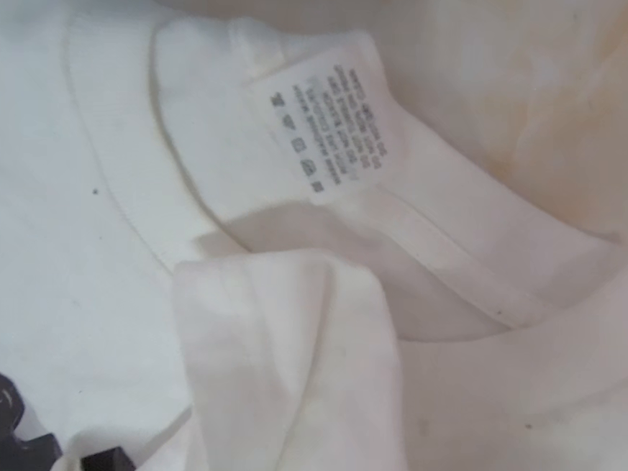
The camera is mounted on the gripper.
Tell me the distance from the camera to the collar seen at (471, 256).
Its depth is about 12.5 cm.
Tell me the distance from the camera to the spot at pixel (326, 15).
Its depth is about 13.6 cm.
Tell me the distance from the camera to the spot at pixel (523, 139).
Its depth is about 11.8 cm.
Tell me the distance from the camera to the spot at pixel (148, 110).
Its depth is about 12.9 cm.
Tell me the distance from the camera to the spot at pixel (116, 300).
Its depth is about 17.0 cm.
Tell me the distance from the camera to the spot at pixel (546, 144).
Its depth is about 11.5 cm.
